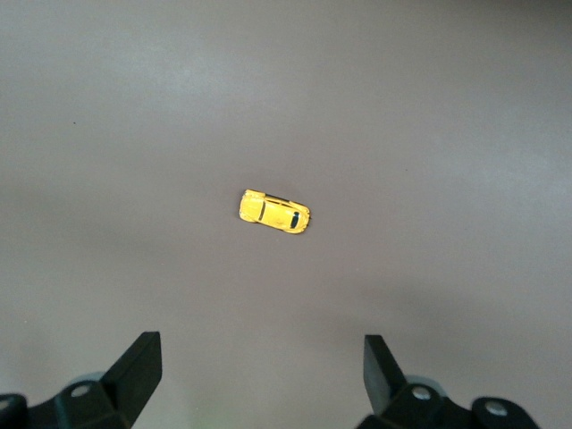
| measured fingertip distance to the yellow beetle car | 14 inches. |
